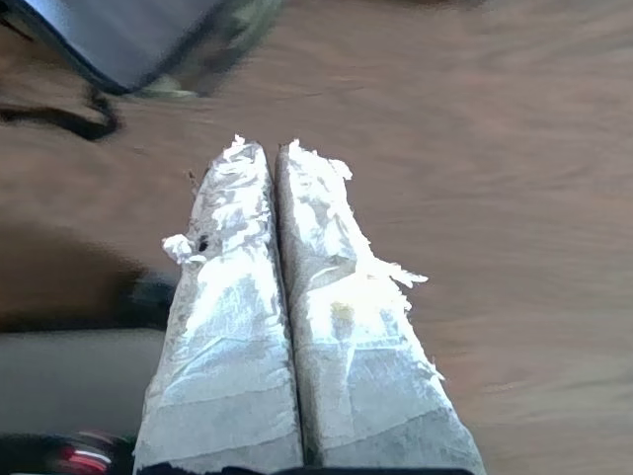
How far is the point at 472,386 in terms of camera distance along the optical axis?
76.5 centimetres

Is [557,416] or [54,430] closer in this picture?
[54,430]

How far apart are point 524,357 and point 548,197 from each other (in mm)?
180

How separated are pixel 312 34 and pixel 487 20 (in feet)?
0.592

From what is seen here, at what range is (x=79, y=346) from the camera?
21.35 inches

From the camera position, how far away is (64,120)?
2.533ft

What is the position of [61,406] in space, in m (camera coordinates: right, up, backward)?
(-0.235, -0.156, -0.565)

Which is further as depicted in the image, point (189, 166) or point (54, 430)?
point (189, 166)

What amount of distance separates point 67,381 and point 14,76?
44.3cm

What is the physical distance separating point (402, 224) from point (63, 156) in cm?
43.5

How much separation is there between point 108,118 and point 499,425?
1.927 ft

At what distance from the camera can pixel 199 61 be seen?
62.4cm

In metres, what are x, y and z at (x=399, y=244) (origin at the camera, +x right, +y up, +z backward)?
(0.090, -0.007, -0.741)

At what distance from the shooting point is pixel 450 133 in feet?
2.310

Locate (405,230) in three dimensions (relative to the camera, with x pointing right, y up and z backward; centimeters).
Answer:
(9.6, 0.9, -73.6)

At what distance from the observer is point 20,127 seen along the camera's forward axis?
0.790m

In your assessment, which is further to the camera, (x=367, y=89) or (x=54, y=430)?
(x=367, y=89)

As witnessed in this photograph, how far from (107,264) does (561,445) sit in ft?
1.892

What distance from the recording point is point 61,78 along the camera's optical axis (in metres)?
0.766

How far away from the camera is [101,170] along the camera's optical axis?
78.3cm

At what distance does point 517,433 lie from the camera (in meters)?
0.767
